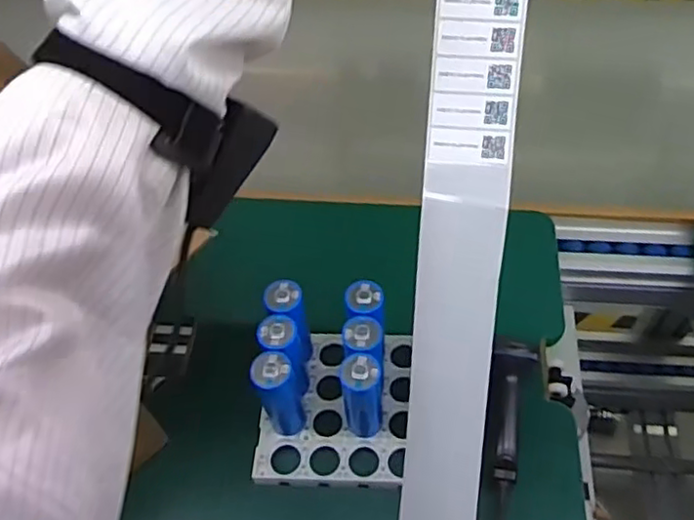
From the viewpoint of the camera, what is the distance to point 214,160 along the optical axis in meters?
0.328

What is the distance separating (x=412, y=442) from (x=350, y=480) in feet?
0.898

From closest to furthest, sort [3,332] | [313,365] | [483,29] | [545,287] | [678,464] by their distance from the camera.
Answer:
[3,332] → [483,29] → [313,365] → [545,287] → [678,464]

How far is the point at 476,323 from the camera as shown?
418 mm

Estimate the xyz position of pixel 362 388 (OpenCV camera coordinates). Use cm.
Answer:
(1.5, 12.3, 60.8)

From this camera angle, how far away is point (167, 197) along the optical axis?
0.996 ft

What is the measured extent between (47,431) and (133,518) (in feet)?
1.986

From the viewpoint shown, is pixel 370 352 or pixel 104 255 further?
pixel 370 352

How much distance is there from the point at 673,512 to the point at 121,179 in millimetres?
1196

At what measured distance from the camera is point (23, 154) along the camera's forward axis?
24.9cm

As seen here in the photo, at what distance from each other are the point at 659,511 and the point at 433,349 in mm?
950

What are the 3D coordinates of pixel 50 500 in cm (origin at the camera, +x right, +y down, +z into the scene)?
(-10.5, 8.5, 23.1)

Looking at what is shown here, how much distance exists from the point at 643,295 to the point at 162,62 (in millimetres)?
896

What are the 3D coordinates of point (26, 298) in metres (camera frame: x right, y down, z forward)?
(-0.120, 0.014, 0.245)

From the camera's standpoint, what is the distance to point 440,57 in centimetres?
40.1

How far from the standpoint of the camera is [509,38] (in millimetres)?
392

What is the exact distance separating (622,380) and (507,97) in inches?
40.02

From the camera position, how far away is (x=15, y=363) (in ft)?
0.782

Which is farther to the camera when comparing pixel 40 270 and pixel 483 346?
pixel 483 346

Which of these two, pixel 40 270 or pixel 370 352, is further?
pixel 370 352

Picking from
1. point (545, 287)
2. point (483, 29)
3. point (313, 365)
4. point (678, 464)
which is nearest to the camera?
point (483, 29)

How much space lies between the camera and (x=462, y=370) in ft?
1.389

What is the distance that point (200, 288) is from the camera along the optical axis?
2.822ft
